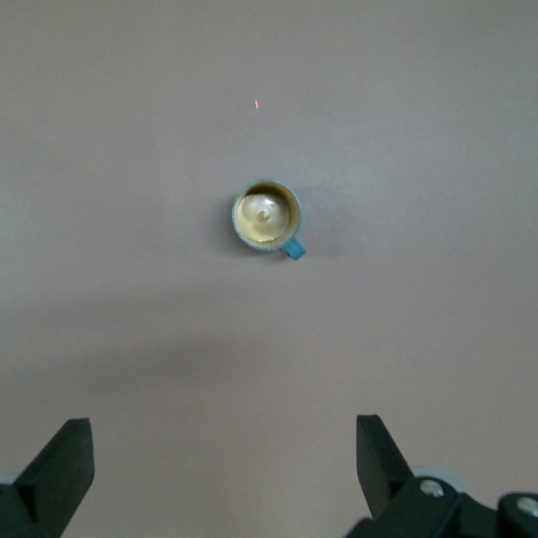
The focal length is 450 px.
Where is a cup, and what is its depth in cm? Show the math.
Pixel: (266, 212)
Edges: (264, 179), (269, 250)
Span in the image = √((269 − 264)² + (250 − 179)²) = 71 px
Actual span ≈ 9.3 cm
Distance = focal length × actual span / span in the image = 450 × 9.3 / 71 = 58.9 cm
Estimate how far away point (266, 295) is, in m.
0.62
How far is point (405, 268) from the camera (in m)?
0.62
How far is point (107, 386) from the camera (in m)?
0.63
